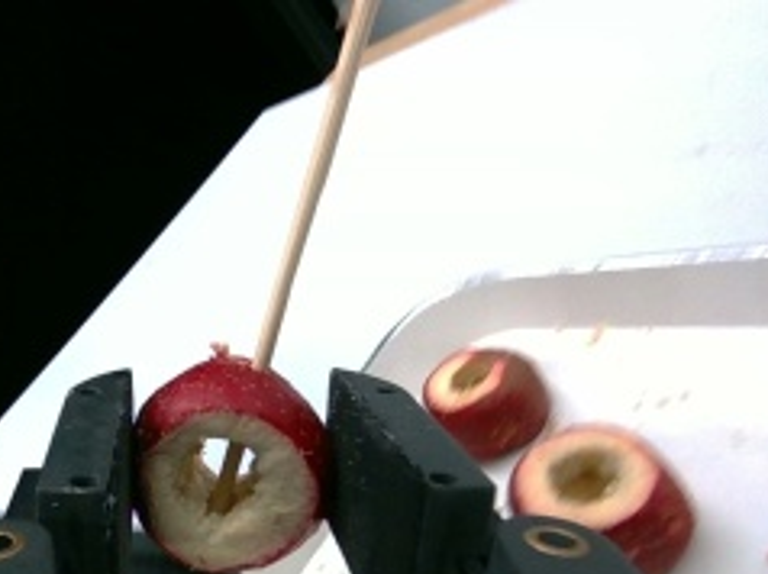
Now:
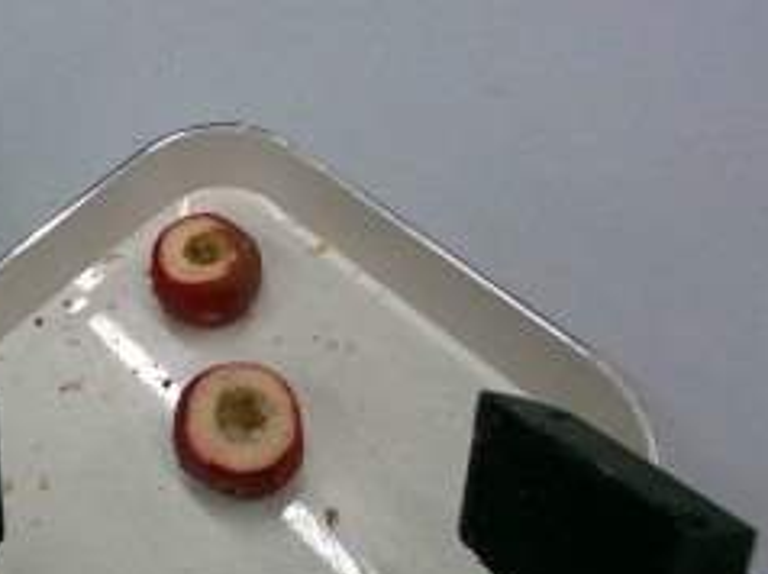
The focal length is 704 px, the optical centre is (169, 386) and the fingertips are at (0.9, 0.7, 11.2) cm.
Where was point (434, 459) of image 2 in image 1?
out of view
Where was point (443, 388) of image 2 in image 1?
out of view
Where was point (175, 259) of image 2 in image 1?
[446, 396]
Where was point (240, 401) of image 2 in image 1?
[579, 475]
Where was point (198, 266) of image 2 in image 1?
[470, 389]
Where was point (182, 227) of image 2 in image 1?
[440, 371]
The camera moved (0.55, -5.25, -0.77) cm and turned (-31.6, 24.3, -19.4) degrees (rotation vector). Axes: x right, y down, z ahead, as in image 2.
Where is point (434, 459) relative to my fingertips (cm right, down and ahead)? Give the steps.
Same point in image 1: out of view, so can't triangulate
Estimated depth ~ 16.2 cm
Right of the camera = (x - centre x) * depth / focal length = (434 - 169) * 16.2 / 704 = 6.1 cm
Down from the camera = (y - centre y) * depth / focal length = (459 - 386) * 16.2 / 704 = 1.7 cm
From the fingertips = (right, down, depth) - fingertips = (6.1, 1.7, 16.2) - (0.9, 0.7, 11.2) = (5.2, 1.0, 5.0) cm
Would closing now pinch that exact spot? no
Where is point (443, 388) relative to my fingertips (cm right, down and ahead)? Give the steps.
Same point in image 1: out of view, so can't triangulate
Estimated depth ~ 16.9 cm
Right of the camera = (x - centre x) * depth / focal length = (443 - 169) * 16.9 / 704 = 6.6 cm
Down from the camera = (y - centre y) * depth / focal length = (388 - 386) * 16.9 / 704 = 0.0 cm
From the fingertips = (right, down, depth) - fingertips = (6.6, 0.0, 16.9) - (0.9, 0.7, 11.2) = (5.7, -0.7, 5.7) cm
Would closing now pinch that exact spot? no
